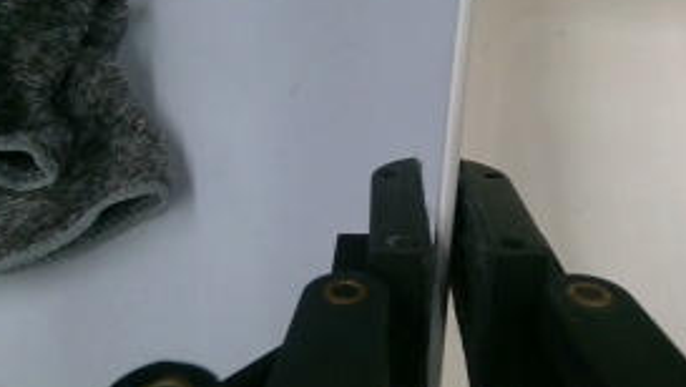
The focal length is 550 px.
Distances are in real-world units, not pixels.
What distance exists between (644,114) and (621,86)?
0.048ft

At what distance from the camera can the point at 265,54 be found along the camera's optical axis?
0.254 meters

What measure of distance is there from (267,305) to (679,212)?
169mm

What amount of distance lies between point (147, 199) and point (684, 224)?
0.715 ft

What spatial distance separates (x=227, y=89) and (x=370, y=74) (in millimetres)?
66

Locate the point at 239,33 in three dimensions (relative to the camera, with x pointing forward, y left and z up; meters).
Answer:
(0.257, 0.048, 0.075)

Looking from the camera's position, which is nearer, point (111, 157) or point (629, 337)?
point (629, 337)

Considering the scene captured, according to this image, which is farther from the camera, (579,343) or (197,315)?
(197,315)

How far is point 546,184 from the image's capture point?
0.695 ft

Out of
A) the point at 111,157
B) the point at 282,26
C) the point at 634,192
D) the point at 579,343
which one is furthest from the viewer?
the point at 282,26

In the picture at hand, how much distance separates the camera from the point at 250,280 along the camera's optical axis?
0.235 meters

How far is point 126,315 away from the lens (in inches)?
9.38

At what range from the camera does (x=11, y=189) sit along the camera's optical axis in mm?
212

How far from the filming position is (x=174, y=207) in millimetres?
245

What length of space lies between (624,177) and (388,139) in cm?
9.8

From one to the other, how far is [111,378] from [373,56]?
176 millimetres

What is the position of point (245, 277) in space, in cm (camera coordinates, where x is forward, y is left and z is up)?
(23.6, 4.1, -3.5)

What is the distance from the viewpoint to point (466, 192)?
94 mm

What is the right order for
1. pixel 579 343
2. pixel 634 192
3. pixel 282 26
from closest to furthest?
pixel 579 343, pixel 634 192, pixel 282 26

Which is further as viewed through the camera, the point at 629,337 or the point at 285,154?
the point at 285,154

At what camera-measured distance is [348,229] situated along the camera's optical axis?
234 millimetres

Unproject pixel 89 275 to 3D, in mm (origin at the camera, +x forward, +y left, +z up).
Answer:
(243, 108, -35)

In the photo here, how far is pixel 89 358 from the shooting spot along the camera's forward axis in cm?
23.7
